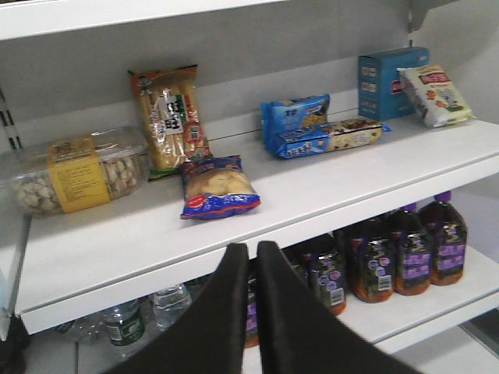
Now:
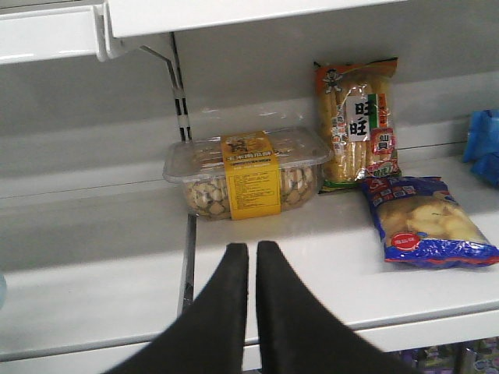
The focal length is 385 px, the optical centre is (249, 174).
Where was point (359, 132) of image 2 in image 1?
[173, 126]
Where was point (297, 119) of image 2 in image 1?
[123, 120]
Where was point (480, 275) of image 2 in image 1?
[251, 216]
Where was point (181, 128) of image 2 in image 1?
[10, 139]
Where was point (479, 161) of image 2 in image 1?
[269, 141]
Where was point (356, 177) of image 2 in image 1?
[176, 163]
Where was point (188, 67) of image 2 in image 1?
[7, 81]
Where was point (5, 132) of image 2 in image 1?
out of view
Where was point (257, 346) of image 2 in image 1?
[74, 298]
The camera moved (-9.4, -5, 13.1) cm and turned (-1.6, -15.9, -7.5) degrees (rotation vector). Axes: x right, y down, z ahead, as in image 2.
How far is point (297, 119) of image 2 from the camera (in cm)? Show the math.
Same point in image 1: (123, 120)
Lens distortion: small
With the camera's turn undone = (123, 120) rotated by (1.6, 15.9, 7.5) degrees = (242, 103)
Disparity in x = 242 − 297 = -55 px
Pixels from centre = 242 − 249 = -7 px
Depth = (focal length × move right − pixels from centre × move ahead) ÷ disparity = (385 × (-9.4) − (-7) × 13.1) ÷ (-55) = (-3619 − (-91.7)) ÷ (-55) = -3527.3 ÷ (-55) = 64.1 cm
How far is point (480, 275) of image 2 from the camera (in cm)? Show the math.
Same point in image 1: (251, 216)
Lens distortion: small
With the camera's turn undone = (251, 216) rotated by (1.6, 15.9, 7.5) degrees = (355, 214)
Disparity in x = 355 − 480 = -125 px
Pixels from centre = 355 − 249 = 106 px
Depth = (focal length × move right − pixels from centre × move ahead) ÷ disparity = (385 × (-9.4) − 106 × 13.1) ÷ (-125) = (-3619 − 1388.6) ÷ (-125) = -5007.6 ÷ (-125) = 40.1 cm
